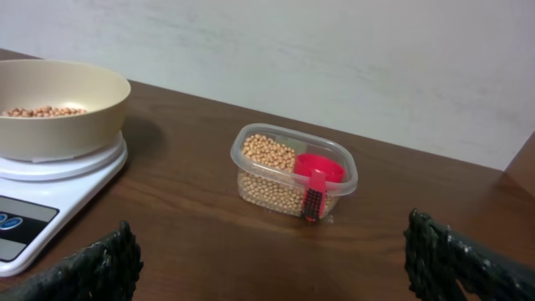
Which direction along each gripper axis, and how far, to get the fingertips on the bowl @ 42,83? Travel 0.291 metres left, 0.004 metres up and 0.278 metres forward.
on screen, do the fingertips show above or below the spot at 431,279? The fingertips appear above the spot at 431,279 in the photo.
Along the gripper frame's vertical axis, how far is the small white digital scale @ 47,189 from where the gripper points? For the arm to point straight at the small white digital scale @ 47,189, its up/down shift in the tool frame is 0.081 metres down.
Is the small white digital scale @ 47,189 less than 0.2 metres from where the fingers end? no
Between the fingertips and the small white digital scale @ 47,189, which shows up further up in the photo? In the photo, the small white digital scale @ 47,189 appears further up.
